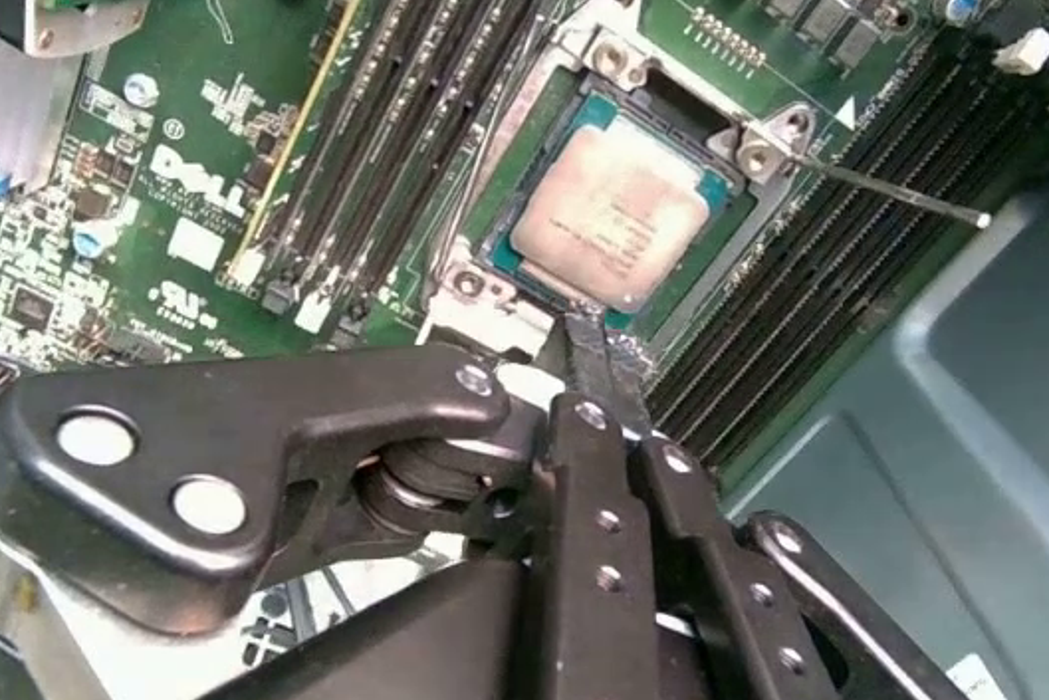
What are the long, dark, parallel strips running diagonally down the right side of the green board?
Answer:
Memory (RAM) slots
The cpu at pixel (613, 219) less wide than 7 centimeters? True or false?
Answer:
true
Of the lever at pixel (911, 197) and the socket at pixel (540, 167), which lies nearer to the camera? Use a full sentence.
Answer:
Looking at the lever at pixel (911, 197) and the socket at pixel (540, 167), what sits nearer the lens is the lever.
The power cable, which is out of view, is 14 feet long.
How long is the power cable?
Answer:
14 feet
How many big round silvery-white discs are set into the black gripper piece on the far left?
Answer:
There are two big round discs on it.
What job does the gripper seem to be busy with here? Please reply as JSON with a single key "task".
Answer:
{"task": "installing or removing a computer processor at its socket"}
